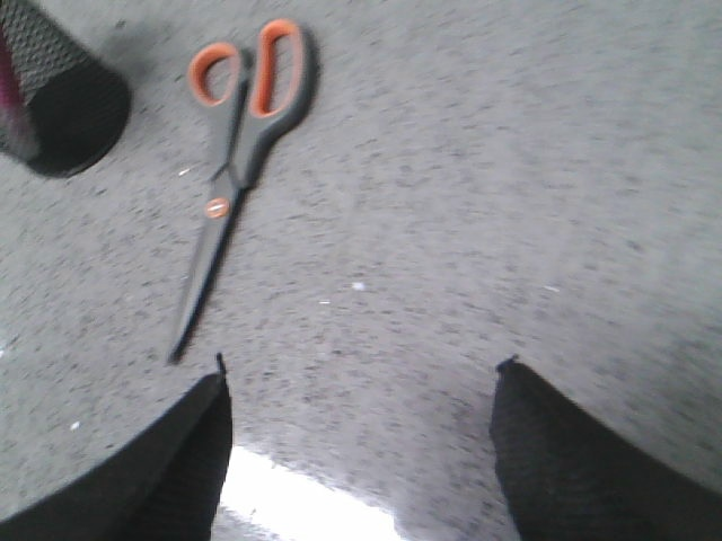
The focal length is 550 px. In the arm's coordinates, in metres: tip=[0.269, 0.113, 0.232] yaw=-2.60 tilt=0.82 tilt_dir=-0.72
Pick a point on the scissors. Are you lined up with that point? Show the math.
Scissors: pixel (246, 126)
Going straight down, the gripper lands at: (460, 448)
Offset right in the picture ≈ -0.092 m
Offset up in the picture ≈ 0.164 m
Picture right, in the arm's axes = (cos(yaw), sin(yaw)) = (cos(-2.60), sin(-2.60)) = (-0.857, -0.516)
Picture up, in the arm's axes = (-sin(yaw), cos(yaw)) = (0.516, -0.857)
Move = offset right · picture right + offset up · picture up = -0.092 · (-0.857, -0.516) + 0.164 · (0.516, -0.857) = (0.163, -0.093) m
New position = tip + move = (0.269, 0.113) + (0.163, -0.093) = (0.432, 0.020) m
Length of the move = √(0.163² + (-0.093)²) = 0.188 m
Lined up (within 0.02 m)? 0.188 ≥ 0.02, so no
